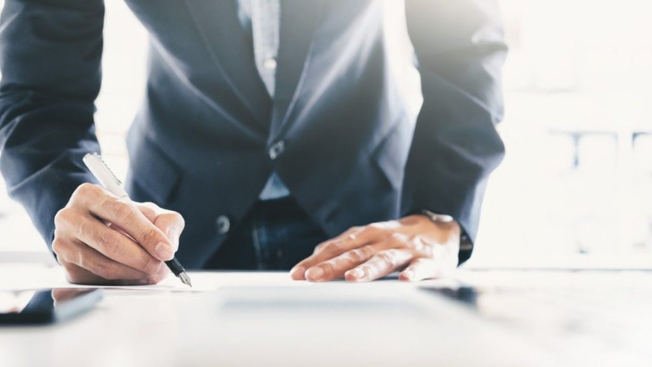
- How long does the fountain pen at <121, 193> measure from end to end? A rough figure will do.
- 13cm
